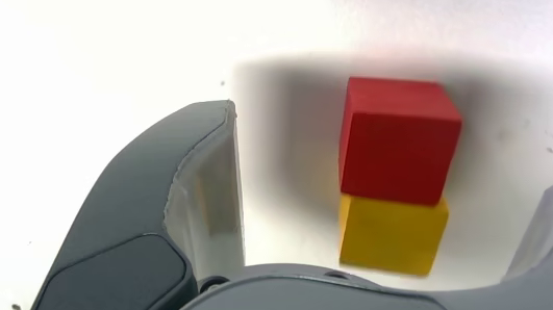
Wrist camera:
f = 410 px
Estimate the width of the yellow cube at (390, 235): is it below 19 mm? Yes or no?

no

If the robot picked up the red cube at (401, 125), which way would it have to carry it in the image to reach the yellow cube at (390, 235), down or up?

down

